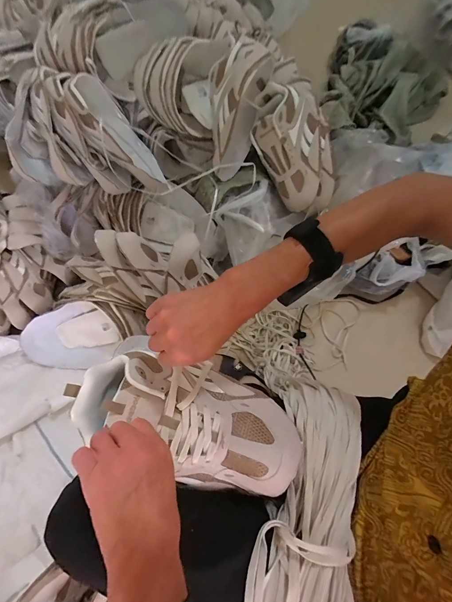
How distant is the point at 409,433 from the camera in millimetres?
306

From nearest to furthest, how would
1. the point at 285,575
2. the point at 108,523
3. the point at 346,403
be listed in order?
the point at 108,523 < the point at 285,575 < the point at 346,403

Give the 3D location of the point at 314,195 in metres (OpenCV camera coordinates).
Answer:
(0.218, -0.256, 0.695)

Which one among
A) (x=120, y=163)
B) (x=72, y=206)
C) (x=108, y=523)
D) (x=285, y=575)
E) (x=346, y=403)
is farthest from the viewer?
(x=72, y=206)

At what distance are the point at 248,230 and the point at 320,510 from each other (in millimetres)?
543

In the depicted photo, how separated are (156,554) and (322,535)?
188mm

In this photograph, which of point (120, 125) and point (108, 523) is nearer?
point (108, 523)

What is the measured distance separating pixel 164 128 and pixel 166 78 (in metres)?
0.108

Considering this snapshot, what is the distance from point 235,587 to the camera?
0.853 ft

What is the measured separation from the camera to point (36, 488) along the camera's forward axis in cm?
53.5

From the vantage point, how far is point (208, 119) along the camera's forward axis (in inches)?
26.15

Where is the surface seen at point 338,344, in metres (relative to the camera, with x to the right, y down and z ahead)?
(0.305, 0.120, 0.748)

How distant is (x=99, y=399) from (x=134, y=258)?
12.69 inches

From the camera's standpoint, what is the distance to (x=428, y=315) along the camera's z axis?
774 millimetres

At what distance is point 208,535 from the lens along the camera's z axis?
279 mm

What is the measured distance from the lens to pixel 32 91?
571mm

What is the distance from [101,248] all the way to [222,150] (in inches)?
13.66

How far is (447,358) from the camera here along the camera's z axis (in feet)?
0.976

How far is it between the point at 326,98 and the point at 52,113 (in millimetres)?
691

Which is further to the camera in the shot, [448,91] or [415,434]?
[448,91]

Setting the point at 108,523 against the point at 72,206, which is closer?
the point at 108,523

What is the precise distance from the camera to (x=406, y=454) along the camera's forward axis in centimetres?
29.0

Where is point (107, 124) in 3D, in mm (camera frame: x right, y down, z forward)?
(-274, -408, 665)
